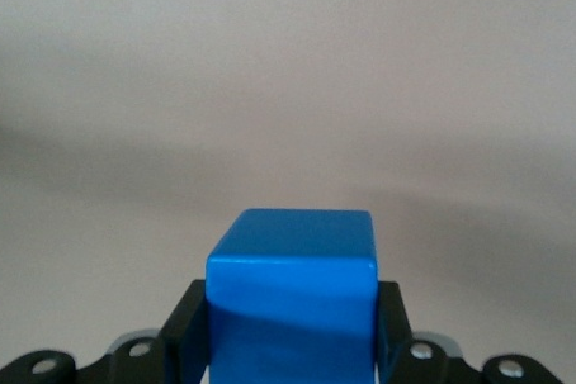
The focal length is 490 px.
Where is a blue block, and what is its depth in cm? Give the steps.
Position in the image: (292, 330)
Opposite edges: (208, 313), (376, 313)
Apparent span = 376 - 208 = 168 px
Actual span ~ 4.7 cm
Depth = focal length * actual span / apparent span = 490 * 4.7 / 168 = 13.7 cm
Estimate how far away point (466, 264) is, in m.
0.354
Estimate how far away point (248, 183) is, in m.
0.355
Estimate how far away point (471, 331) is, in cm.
36.3
